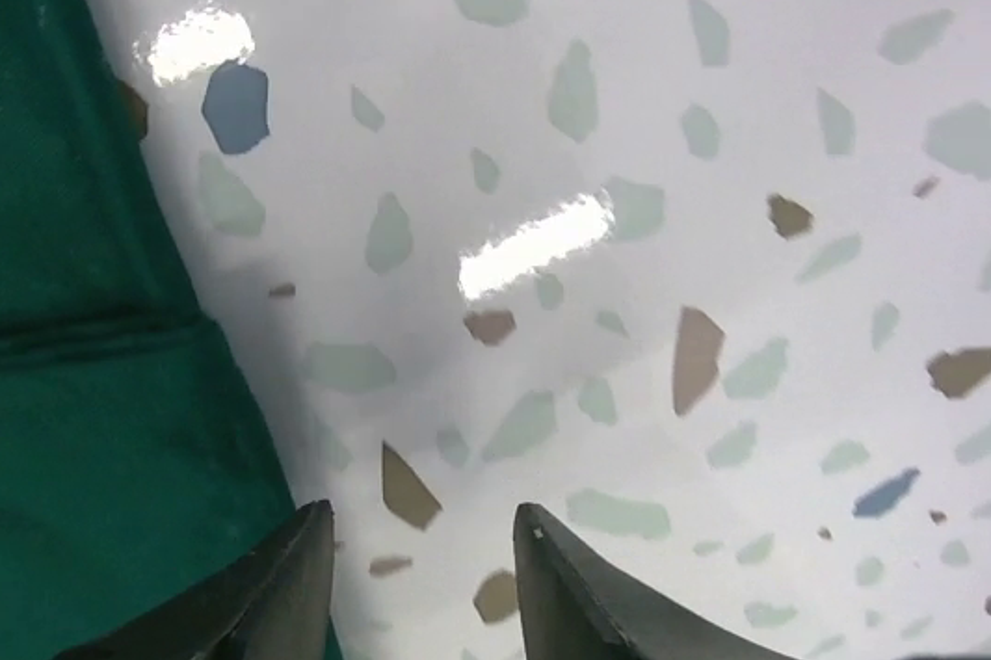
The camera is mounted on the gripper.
Tell me which way, left or right, the TCP should go for the green cloth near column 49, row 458.
Answer: Left
